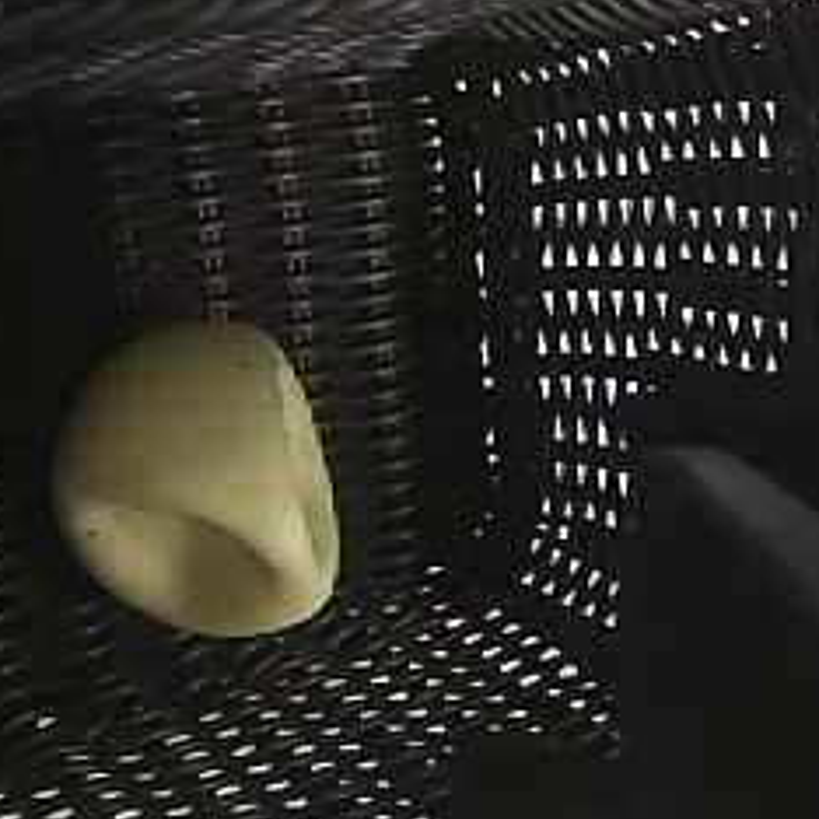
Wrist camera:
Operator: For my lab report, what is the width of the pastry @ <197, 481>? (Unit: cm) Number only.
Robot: 5.2
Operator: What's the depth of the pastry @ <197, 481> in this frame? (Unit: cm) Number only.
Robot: 33.7
